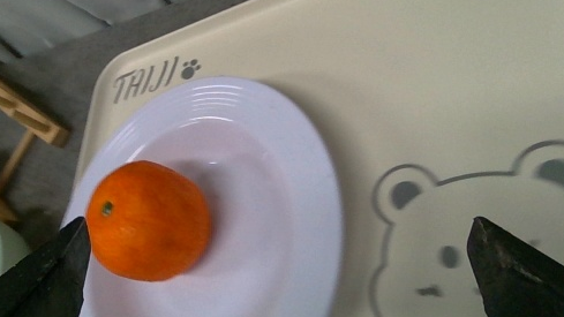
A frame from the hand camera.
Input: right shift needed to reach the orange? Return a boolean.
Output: False
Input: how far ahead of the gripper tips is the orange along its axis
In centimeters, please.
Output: The orange: 11.7 cm.
